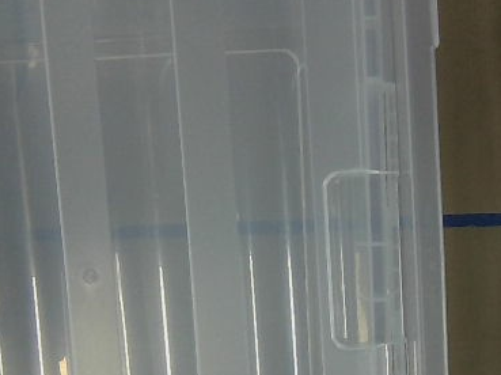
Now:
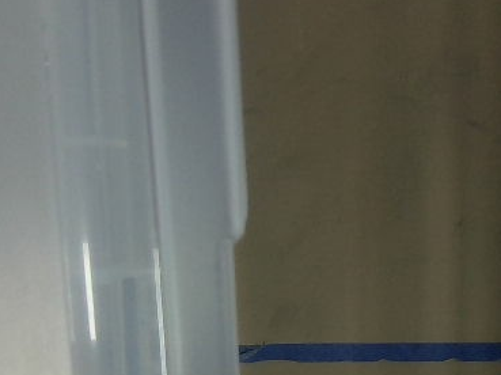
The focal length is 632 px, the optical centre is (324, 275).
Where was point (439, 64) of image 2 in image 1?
[500, 29]
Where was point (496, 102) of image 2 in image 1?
out of view
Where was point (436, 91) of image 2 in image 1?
[499, 46]
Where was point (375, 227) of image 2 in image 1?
[462, 135]
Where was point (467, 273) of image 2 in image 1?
out of view
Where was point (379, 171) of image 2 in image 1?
[464, 99]
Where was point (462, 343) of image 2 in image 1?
out of view
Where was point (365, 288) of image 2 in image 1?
[457, 177]
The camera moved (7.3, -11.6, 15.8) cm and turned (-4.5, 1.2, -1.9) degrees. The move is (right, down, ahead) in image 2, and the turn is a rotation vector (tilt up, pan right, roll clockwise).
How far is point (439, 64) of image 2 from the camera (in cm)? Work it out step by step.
Match in image 1: (500, 29)
Lens distortion: small
Corrected for the turn = (500, 29) rotated by (4.5, -1.2, 1.9) degrees = (501, -22)
Parallax in y = -22 - 64 = -86 px
Pixels from centre = -22 - 275 = -297 px
Depth = (focal length · move down - pixels from centre · move ahead) / parallax = (632 · (-11.6) - (-297) · 15.8) / (-86) = (-7331.2 - (-4692.6)) / (-86) = -2638.6 / (-86) = 30.7 cm
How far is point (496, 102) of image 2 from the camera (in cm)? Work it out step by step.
Match in image 1: out of view, so can't triangulate
Estimated depth ≈ 30.4 cm
